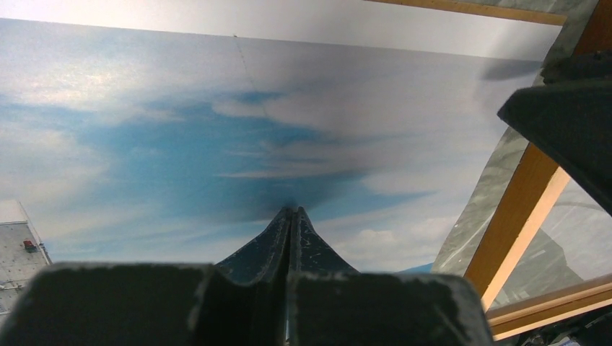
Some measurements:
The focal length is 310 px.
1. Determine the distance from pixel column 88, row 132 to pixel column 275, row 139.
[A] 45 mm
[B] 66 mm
B
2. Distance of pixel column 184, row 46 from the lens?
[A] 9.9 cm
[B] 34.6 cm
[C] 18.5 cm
A
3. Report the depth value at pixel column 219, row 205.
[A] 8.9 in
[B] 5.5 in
B
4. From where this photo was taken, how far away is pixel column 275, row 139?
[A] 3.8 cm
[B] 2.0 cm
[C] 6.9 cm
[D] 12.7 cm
D
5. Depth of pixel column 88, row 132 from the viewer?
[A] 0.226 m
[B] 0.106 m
B
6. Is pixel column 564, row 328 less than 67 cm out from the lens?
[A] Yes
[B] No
A
